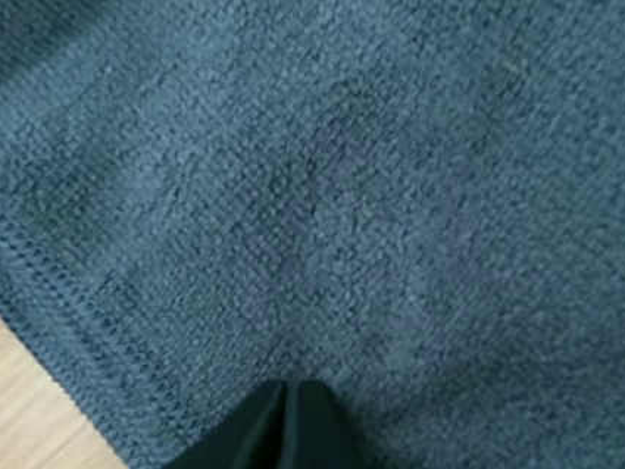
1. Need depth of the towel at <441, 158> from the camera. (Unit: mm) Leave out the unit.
106
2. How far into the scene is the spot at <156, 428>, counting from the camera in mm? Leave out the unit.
118
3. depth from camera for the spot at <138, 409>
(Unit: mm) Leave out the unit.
120
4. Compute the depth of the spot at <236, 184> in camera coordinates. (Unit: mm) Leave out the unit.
115
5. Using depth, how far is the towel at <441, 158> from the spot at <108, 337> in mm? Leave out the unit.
79
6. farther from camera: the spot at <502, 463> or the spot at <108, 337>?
spot at <108, 337>
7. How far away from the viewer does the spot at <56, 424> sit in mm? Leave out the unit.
137
